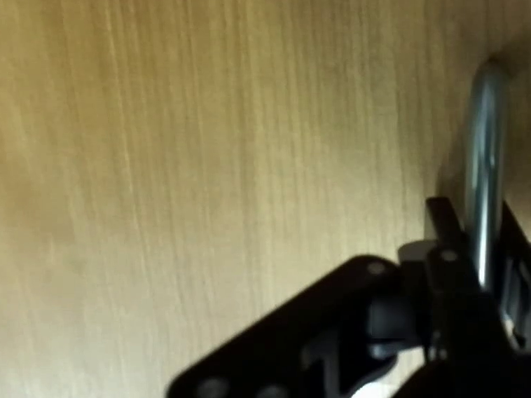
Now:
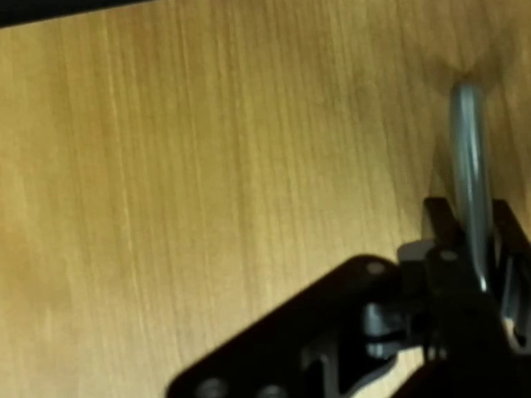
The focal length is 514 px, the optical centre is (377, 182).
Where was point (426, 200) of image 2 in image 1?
moved
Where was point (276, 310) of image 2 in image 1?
on the gripper
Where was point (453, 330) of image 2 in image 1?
on the gripper
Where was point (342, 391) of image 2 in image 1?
on the gripper
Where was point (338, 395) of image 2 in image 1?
on the gripper
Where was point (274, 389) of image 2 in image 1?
on the gripper
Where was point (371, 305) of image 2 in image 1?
on the gripper
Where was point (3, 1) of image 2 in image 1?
out of view
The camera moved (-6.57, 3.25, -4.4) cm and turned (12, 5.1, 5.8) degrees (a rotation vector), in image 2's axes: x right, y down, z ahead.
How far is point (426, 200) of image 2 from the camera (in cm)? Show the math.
Match in image 1: it moved, so can't triangulate
Depth: about 17.0 cm
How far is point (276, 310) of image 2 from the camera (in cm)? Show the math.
Match in image 1: it moves with the camera, so can't triangulate
Depth: about 10.5 cm
